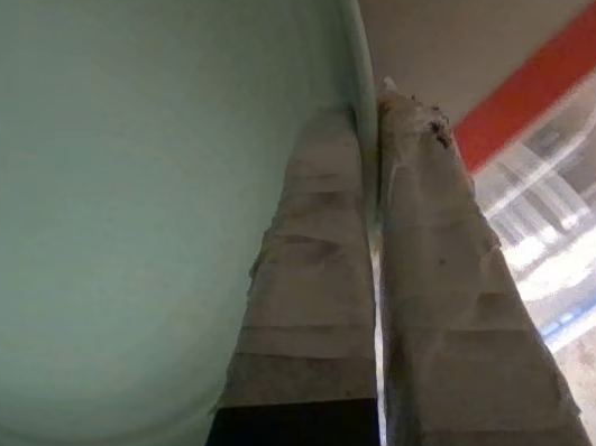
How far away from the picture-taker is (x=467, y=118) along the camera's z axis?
12.8cm

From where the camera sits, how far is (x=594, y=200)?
320mm

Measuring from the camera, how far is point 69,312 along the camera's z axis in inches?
6.74

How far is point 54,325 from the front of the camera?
17.2 centimetres

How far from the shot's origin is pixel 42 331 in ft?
0.57

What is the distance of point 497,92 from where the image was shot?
12.4 centimetres

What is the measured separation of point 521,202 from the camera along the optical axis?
1.130ft
